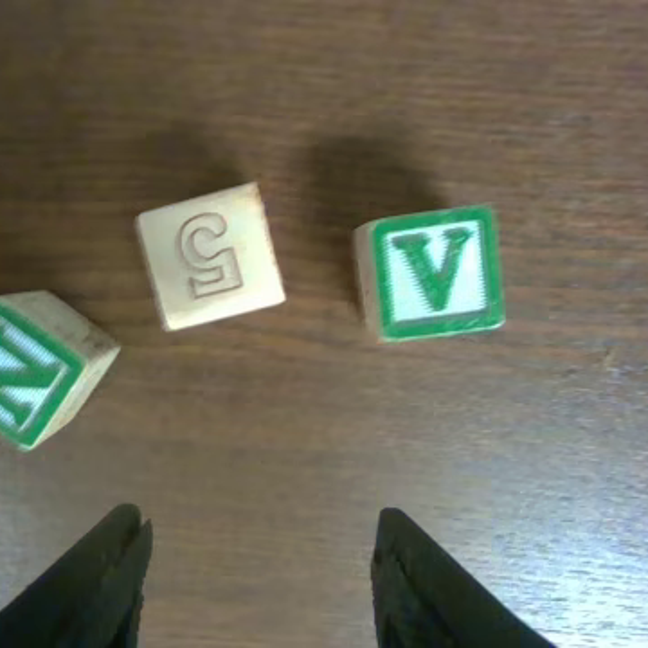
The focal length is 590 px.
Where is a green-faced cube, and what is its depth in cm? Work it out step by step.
Pixel: (427, 252)
Edge pixels: (422, 213), (437, 336)
Size in the image = sqrt((437 - 422)^2 + (336 - 213)^2) = 124 px
Real size: about 3.0 cm
Depth = focal length * real size / size in the image = 590 * 3.0 / 124 = 14.3 cm
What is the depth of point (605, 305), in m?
0.170
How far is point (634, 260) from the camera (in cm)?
16.8
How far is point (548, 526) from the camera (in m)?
0.177
